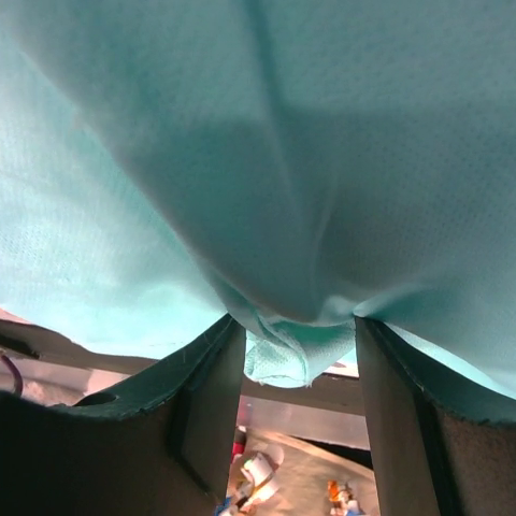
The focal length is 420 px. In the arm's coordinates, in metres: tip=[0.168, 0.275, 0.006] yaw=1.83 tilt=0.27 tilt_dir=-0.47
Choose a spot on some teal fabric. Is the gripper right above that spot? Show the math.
Teal fabric: pixel (299, 167)
Where the gripper would land: (300, 315)
Gap right in the picture ≈ 0.000 m
Gap up in the picture ≈ 0.068 m
Picture right, in the arm's axes = (cos(yaw), sin(yaw)) = (cos(1.83), sin(1.83)) = (-0.256, 0.967)
Picture up, in the arm's axes = (-sin(yaw), cos(yaw)) = (-0.967, -0.256)
Move = gap right · picture right + gap up · picture up = 0.000 · (-0.256, 0.967) + 0.068 · (-0.967, -0.256) = (-0.066, -0.017) m
Target = tip + move = (0.168, 0.275) + (-0.066, -0.017) = (0.102, 0.258) m
Distance to move = √((-0.066)² + (-0.017)²) = 0.068 m
Lined up (within 0.02 m)? 0.068 ≥ 0.02, so no
